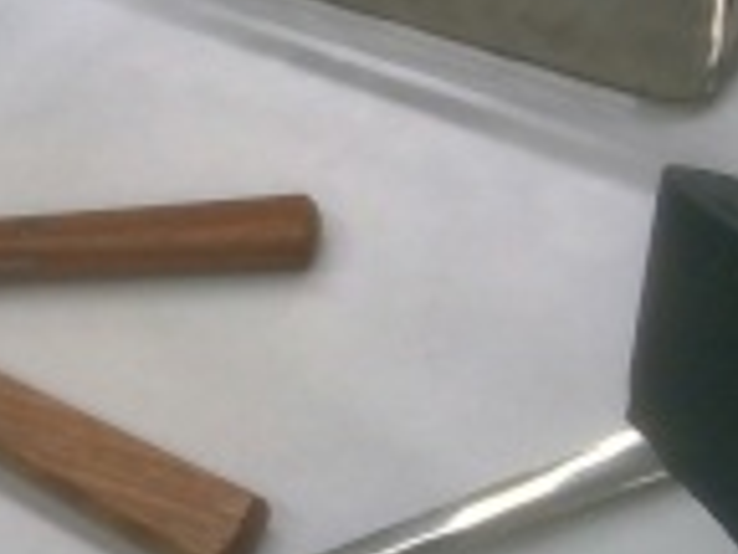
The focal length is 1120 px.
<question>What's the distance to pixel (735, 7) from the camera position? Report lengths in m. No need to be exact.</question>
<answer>0.24 m</answer>
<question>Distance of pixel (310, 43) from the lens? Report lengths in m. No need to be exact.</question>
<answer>0.29 m</answer>
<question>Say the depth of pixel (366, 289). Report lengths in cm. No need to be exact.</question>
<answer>23 cm</answer>
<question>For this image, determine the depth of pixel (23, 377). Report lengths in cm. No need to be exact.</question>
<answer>22 cm</answer>
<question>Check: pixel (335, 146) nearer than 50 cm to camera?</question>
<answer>Yes</answer>
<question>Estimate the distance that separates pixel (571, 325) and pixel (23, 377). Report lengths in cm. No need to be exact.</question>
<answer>11 cm</answer>
